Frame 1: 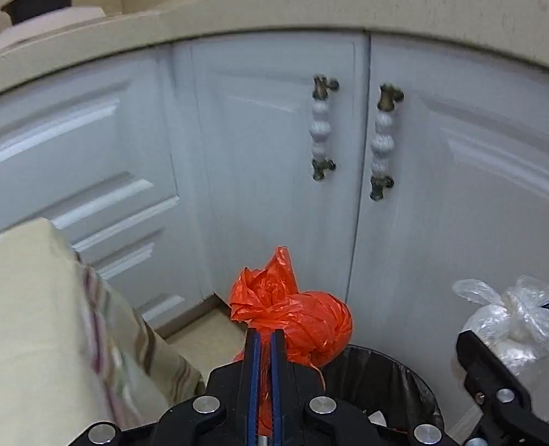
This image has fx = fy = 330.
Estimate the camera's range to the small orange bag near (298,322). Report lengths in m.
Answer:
0.133
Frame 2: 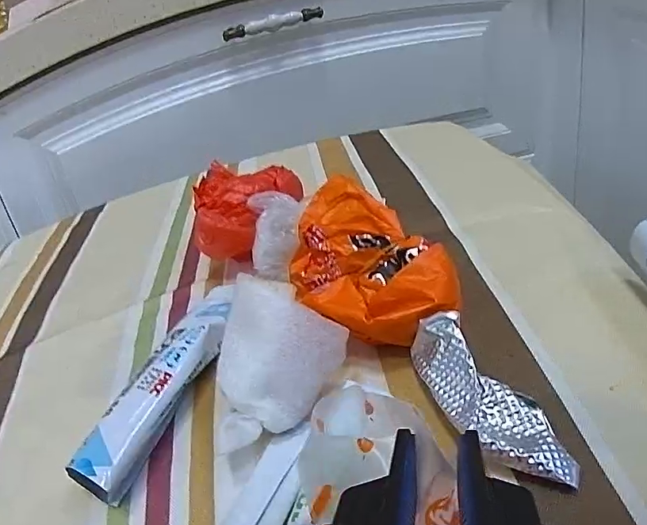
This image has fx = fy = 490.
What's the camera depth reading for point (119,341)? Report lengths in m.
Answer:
0.266
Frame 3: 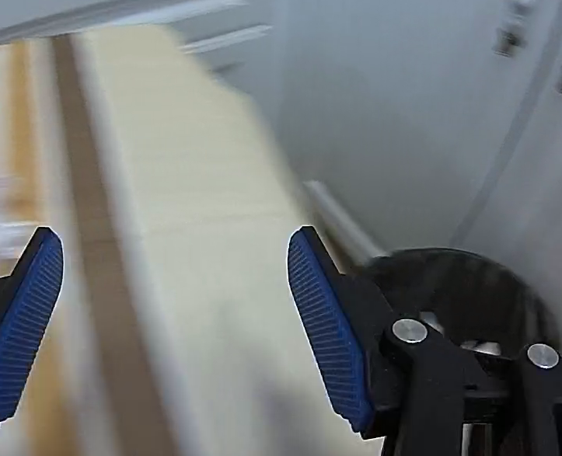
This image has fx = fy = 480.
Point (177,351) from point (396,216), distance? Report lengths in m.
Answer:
0.554
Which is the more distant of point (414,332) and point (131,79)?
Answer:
point (131,79)
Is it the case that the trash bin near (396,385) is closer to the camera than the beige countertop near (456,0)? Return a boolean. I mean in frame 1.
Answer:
False
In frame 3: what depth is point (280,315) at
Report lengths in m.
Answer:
0.209
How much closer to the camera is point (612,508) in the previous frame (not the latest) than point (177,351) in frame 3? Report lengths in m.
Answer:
0.069
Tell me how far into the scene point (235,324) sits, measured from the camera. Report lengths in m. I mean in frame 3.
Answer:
0.204
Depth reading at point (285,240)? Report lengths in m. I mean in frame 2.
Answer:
0.238
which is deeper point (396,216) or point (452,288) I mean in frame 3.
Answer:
point (396,216)
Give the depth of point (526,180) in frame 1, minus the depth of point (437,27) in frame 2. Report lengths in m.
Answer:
-0.382
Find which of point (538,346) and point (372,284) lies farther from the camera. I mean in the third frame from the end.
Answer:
point (372,284)
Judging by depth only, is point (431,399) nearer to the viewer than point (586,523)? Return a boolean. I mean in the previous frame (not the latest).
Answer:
False
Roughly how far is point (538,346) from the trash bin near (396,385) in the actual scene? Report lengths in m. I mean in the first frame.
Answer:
0.322
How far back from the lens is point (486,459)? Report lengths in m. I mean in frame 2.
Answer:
0.149
